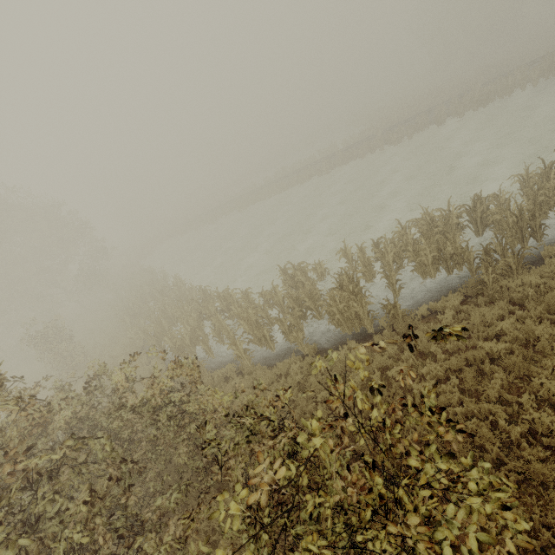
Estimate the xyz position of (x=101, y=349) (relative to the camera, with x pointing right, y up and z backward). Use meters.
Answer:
(-12.19, -5.00, -19.17)

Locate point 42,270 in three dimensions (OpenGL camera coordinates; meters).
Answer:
(-22.10, 0.61, -26.05)

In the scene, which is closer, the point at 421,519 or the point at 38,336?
the point at 421,519

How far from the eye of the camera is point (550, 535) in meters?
4.25

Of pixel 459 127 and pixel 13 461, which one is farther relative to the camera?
pixel 459 127

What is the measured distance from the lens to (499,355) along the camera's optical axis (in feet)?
22.7

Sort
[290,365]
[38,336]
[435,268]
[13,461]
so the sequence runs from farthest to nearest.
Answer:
[38,336], [435,268], [290,365], [13,461]

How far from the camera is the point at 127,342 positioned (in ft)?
60.0

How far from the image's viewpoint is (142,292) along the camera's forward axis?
76.5 ft

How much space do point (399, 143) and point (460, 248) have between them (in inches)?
937

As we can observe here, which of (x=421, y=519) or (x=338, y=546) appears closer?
(x=421, y=519)

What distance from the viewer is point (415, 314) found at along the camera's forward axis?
30.8 feet

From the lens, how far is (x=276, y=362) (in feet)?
34.9

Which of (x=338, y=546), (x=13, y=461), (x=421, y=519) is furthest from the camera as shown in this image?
(x=13, y=461)

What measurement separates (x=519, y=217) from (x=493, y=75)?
3292 cm

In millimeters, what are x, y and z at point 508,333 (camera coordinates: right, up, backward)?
(5846, -1415, -7020)

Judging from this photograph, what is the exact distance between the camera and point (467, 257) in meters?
9.30

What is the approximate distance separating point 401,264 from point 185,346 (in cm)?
1046

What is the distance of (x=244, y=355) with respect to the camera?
10711 mm

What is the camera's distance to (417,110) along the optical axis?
33.2m
